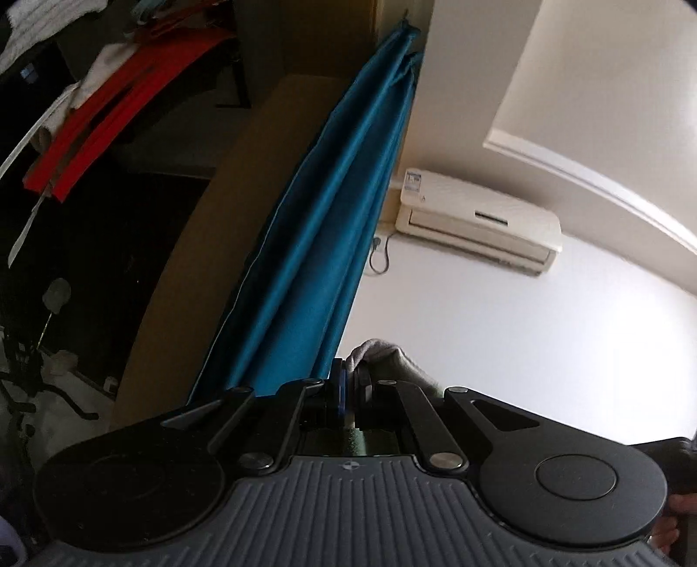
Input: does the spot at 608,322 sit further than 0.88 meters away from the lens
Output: Yes.
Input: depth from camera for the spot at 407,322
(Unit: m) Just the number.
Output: 1.27
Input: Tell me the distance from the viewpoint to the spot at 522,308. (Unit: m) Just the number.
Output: 1.30
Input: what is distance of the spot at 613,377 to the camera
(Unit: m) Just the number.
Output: 1.19
